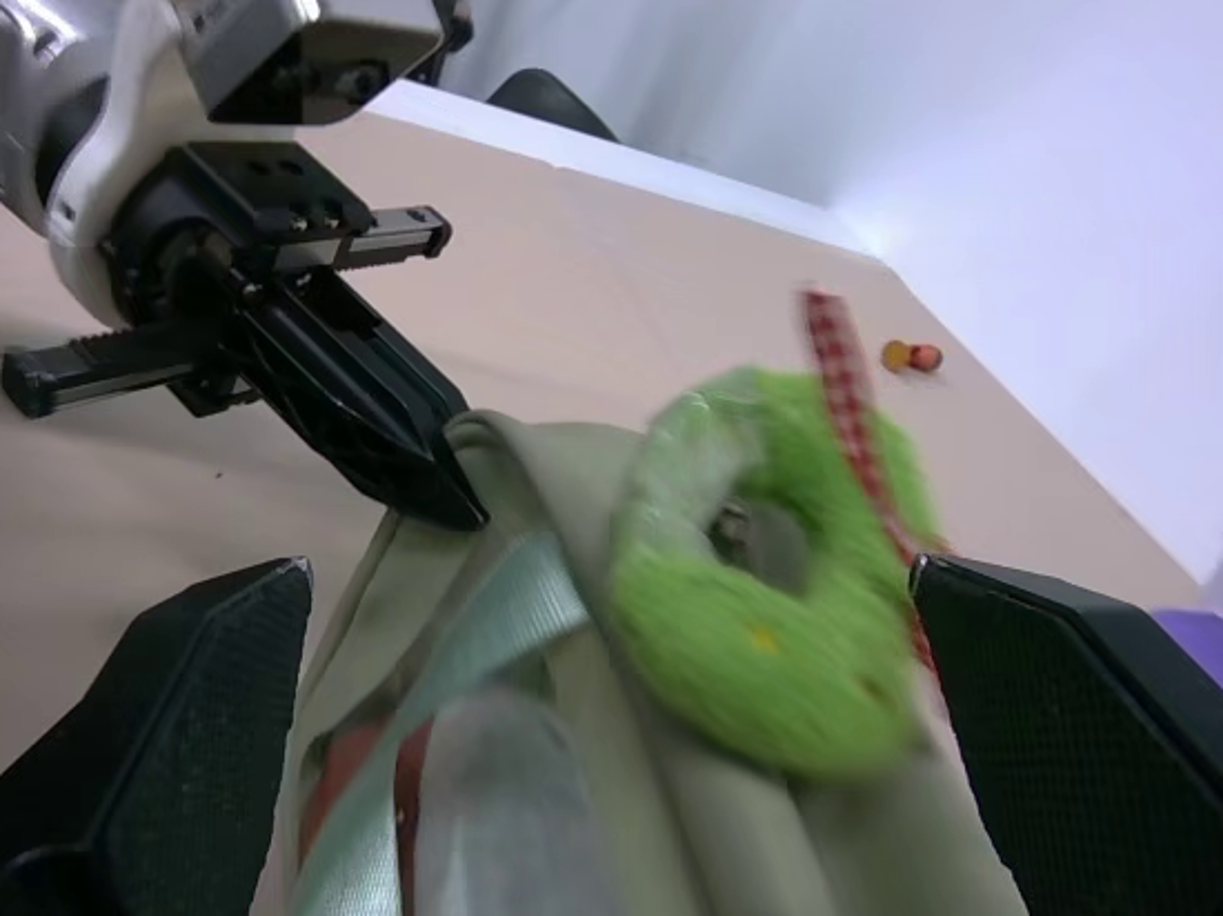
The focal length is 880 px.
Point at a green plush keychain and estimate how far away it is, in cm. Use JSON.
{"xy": [797, 679], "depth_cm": 12.0}
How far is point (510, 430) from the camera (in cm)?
17.2
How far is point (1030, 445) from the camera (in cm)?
67.7
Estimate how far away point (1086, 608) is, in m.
0.07
